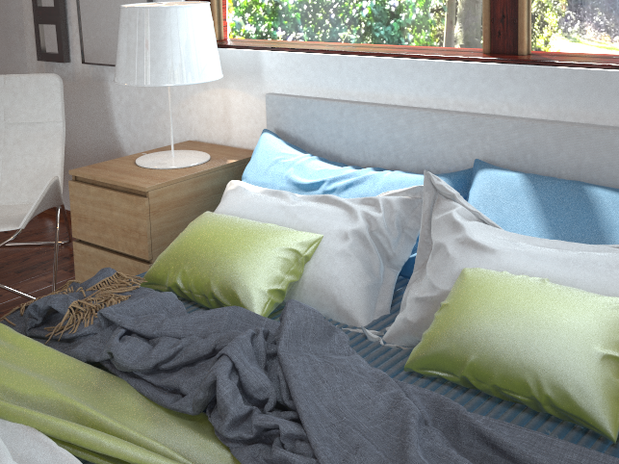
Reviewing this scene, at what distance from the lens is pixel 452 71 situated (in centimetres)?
267

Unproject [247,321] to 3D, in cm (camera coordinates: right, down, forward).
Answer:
(-14, 20, 197)

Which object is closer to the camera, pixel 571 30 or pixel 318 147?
pixel 571 30

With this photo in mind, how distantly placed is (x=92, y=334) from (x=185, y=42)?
3.92 feet

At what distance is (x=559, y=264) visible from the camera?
1.99 meters

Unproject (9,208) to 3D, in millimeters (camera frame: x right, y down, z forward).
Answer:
(-1233, -95, 3453)

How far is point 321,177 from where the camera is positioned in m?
2.76

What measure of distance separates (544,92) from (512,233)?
1.85ft

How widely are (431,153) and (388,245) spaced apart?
0.50m

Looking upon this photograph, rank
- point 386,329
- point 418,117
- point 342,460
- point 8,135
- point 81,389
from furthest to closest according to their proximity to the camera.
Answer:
point 8,135
point 418,117
point 386,329
point 81,389
point 342,460

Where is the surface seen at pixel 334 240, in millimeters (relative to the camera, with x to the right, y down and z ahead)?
(68, 19, 2362)

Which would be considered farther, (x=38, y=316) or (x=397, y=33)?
(x=397, y=33)

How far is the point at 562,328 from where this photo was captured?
180 cm

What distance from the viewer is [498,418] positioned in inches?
72.0

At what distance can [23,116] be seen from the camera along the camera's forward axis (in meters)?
3.53

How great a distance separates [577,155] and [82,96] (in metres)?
2.40

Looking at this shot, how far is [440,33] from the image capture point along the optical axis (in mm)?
2810

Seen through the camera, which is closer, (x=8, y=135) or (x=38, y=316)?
(x=38, y=316)

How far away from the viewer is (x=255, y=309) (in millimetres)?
2237

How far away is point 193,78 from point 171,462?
1638 millimetres

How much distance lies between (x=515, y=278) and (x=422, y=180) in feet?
2.35

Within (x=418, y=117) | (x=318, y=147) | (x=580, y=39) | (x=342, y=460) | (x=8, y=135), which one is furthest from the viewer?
(x=8, y=135)

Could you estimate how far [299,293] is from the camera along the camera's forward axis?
2.34m
